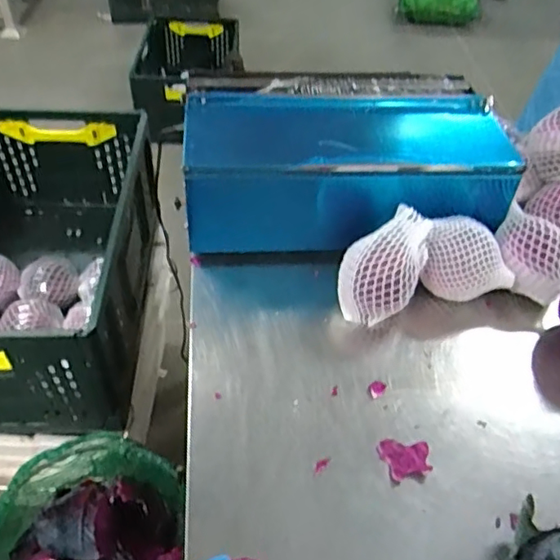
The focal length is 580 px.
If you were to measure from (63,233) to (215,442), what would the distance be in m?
0.94

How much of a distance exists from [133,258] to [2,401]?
1.129 feet

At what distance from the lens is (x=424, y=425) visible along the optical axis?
739 millimetres

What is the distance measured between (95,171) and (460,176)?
901 millimetres

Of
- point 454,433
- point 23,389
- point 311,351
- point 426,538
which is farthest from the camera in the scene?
point 23,389

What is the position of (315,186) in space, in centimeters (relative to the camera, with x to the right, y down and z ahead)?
(5.2, -13.7, 85.5)

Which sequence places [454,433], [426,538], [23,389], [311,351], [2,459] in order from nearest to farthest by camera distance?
[426,538] → [454,433] → [311,351] → [23,389] → [2,459]

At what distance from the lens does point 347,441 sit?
715 millimetres

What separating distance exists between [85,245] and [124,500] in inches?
29.97

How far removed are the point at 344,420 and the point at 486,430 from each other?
183 mm

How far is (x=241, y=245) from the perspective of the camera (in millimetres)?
919

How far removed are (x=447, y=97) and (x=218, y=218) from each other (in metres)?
0.45

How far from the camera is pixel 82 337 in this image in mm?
859

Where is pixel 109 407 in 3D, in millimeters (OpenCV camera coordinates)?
(-298, 224, 1021)

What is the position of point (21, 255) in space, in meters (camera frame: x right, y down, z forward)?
(-0.620, -0.060, 1.400)

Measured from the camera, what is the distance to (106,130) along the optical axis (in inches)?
51.31

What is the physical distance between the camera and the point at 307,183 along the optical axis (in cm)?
84.9

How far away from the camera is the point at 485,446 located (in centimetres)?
73.0

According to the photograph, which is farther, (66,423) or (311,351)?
(66,423)

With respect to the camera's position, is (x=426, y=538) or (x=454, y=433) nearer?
(x=426, y=538)

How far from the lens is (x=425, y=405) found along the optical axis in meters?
0.76

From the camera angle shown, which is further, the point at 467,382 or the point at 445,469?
the point at 467,382

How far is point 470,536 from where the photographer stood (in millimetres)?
647
